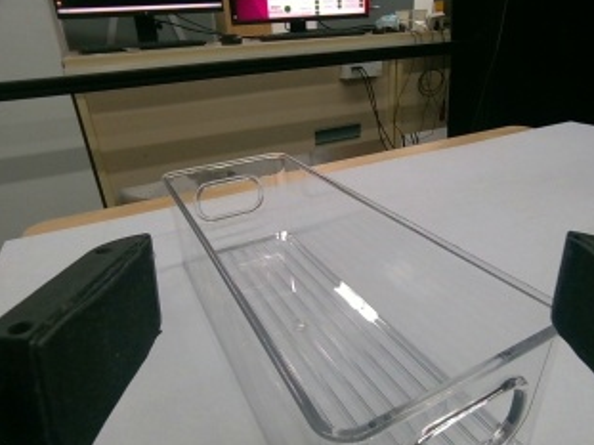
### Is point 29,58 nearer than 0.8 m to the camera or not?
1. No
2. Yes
1

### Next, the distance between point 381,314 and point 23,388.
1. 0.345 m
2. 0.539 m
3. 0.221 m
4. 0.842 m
3

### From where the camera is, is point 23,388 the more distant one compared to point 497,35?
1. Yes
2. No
2

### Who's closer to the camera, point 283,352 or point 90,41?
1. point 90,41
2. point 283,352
2

